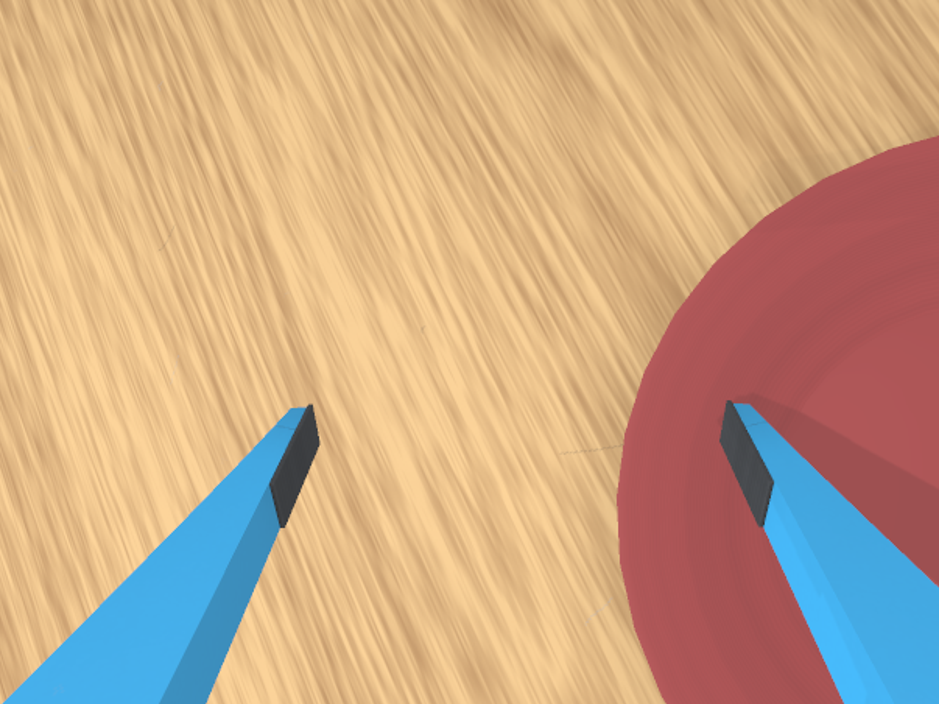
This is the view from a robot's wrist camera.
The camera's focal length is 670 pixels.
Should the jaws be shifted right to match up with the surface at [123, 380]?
No

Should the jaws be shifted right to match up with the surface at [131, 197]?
No

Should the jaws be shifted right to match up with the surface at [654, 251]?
Yes

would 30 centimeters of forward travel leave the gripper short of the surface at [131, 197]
No

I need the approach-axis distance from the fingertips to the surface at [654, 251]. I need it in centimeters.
12.2 centimeters

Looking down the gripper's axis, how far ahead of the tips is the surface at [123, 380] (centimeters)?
13.3 centimeters

